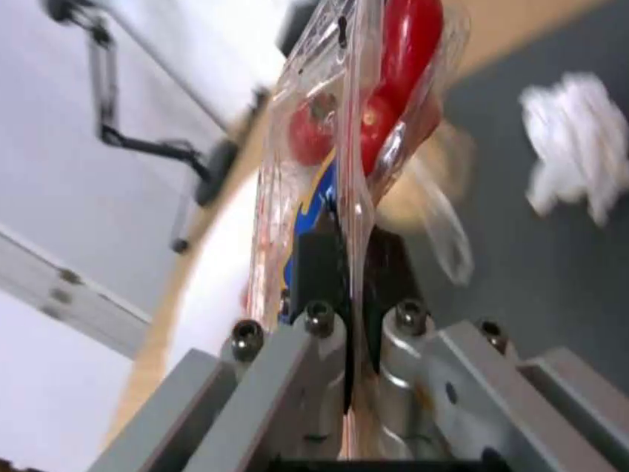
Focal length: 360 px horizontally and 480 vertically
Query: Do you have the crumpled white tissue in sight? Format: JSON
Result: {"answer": true}
